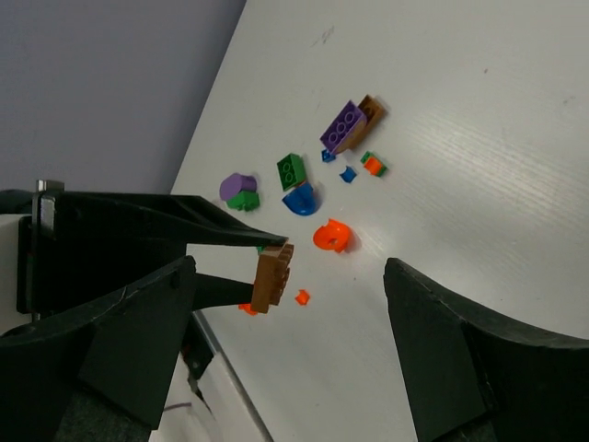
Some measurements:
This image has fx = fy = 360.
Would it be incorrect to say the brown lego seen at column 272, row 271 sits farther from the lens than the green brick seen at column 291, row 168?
Yes.
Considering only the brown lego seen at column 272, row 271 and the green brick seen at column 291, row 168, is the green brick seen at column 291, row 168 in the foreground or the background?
The background.
